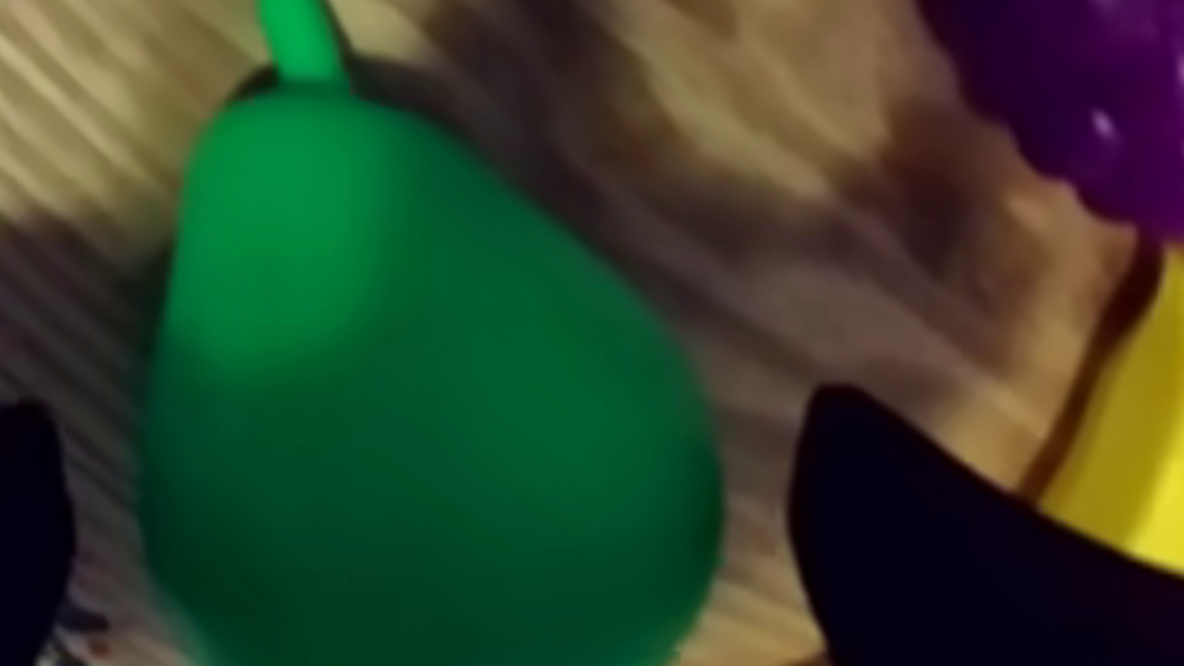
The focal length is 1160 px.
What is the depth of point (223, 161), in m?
0.122
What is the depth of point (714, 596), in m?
0.169
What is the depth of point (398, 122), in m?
0.124
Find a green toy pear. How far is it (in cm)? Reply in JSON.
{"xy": [433, 466], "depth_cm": 10.3}
